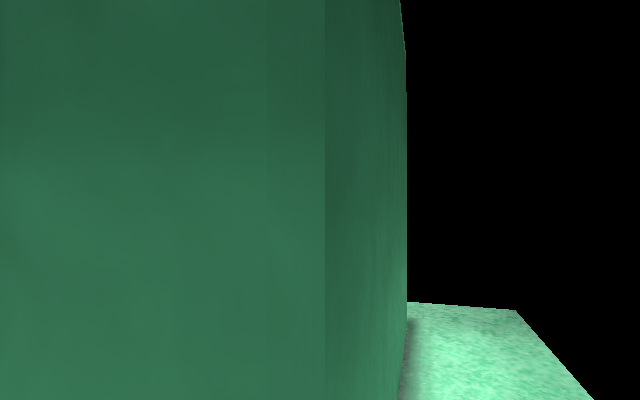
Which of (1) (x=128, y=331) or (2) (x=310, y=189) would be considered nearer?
(2) (x=310, y=189)

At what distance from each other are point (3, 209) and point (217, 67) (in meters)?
0.584

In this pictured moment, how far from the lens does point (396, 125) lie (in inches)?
82.40

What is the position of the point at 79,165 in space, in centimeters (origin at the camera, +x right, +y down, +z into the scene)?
(-47.8, -6.9, 68.2)

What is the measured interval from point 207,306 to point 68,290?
322mm

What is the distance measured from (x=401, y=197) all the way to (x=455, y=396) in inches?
52.72

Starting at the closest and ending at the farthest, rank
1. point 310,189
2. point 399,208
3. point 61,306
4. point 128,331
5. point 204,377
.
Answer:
point 310,189 < point 204,377 < point 128,331 < point 61,306 < point 399,208

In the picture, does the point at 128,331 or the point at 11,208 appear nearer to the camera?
the point at 128,331

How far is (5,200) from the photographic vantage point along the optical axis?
741 millimetres

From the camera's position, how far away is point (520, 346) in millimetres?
2883

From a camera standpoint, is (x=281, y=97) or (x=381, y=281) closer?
(x=281, y=97)

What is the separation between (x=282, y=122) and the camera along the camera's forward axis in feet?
1.834

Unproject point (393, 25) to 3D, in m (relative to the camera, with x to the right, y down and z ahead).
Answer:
(0.407, -0.965, 1.899)

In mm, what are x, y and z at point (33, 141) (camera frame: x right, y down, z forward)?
(-600, -122, 718)

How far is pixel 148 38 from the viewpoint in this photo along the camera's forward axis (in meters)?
0.637

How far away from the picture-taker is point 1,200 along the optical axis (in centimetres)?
74.4

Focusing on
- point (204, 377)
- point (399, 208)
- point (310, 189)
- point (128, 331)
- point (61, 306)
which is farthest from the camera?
point (399, 208)

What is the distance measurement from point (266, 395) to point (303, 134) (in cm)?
43.0

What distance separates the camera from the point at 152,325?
629mm

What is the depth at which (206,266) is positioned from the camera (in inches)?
23.51

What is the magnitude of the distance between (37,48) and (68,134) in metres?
0.205

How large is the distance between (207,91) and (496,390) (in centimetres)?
252.2

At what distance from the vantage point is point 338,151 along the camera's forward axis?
62.6 centimetres
